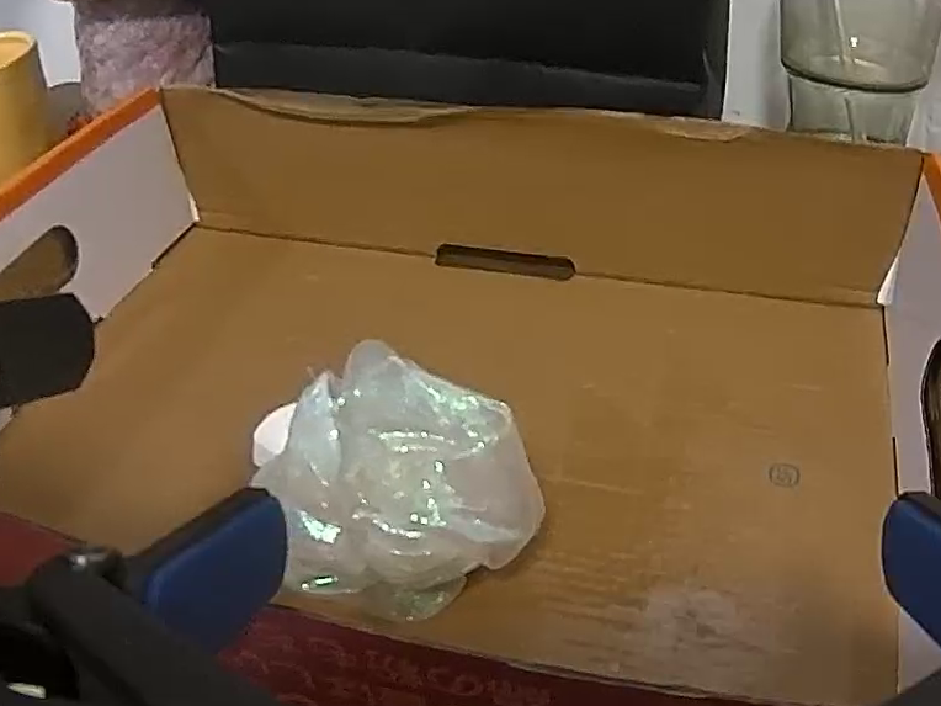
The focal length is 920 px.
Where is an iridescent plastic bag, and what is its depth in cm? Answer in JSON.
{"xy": [403, 479], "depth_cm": 21.2}
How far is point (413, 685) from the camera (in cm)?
15.6
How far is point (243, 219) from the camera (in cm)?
39.6
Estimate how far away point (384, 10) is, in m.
0.41
